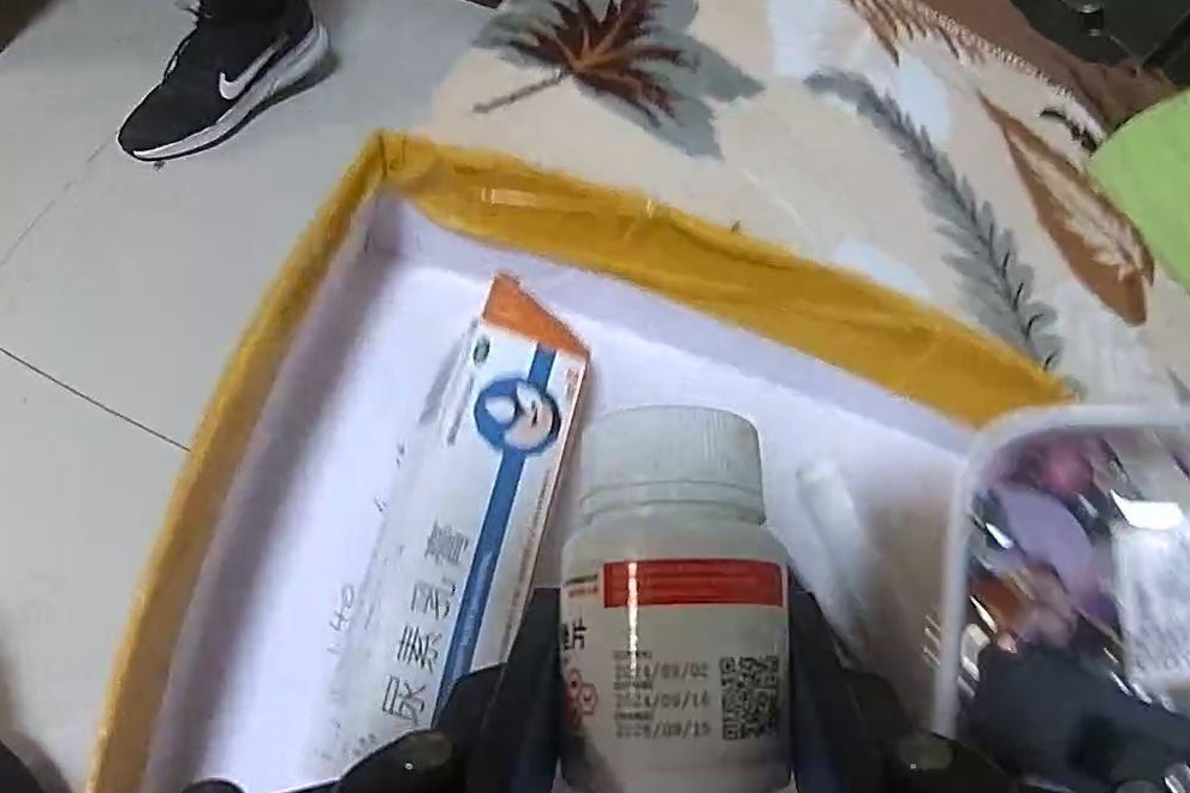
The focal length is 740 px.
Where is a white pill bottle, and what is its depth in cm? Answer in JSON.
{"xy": [673, 614], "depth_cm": 10.0}
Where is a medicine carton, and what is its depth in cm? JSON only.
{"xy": [471, 517], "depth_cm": 14.7}
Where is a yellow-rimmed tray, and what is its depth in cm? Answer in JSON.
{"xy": [715, 260], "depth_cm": 18.8}
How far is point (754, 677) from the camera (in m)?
0.100
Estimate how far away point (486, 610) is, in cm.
14.0
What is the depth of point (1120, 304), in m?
0.344
